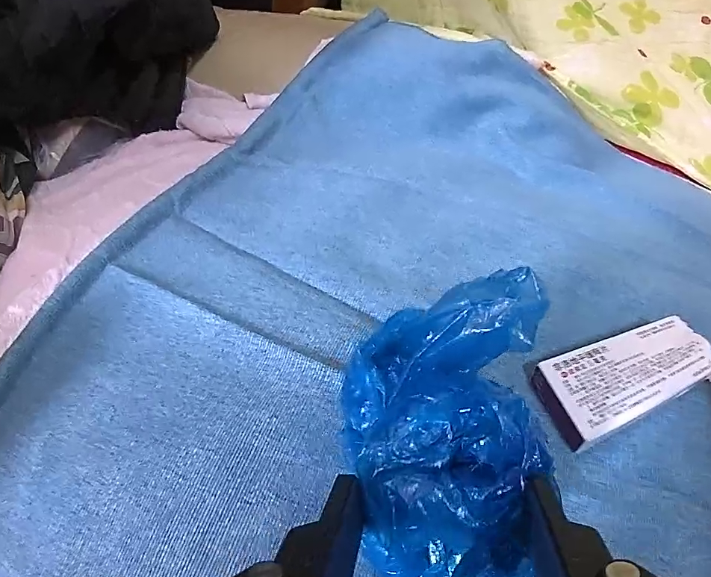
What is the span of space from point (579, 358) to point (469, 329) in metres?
0.114

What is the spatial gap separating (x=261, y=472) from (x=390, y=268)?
0.138m

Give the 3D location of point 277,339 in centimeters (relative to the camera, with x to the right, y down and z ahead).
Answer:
(-3.7, 2.3, 21.1)

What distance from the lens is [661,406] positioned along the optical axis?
19.6 centimetres

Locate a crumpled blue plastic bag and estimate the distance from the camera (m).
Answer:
[446,448], 0.110 m

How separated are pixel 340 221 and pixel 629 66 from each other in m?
0.600

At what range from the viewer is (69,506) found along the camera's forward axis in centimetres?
14.2

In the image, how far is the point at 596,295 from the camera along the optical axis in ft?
0.845

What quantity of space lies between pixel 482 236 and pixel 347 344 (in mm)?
134

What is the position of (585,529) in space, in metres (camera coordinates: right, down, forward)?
(0.048, 0.050, 0.078)

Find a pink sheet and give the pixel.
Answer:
(66, 231)

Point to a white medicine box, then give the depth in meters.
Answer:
[626, 381], 0.190 meters

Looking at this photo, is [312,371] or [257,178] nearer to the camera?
[312,371]

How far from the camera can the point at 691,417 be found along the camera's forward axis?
0.190 meters

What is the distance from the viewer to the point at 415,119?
0.421 metres

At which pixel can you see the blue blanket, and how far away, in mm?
(178,455), 164 mm

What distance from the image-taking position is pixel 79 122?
1.230ft

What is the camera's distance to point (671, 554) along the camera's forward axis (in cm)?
13.4

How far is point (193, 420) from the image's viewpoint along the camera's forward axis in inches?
6.95

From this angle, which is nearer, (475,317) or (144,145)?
(475,317)
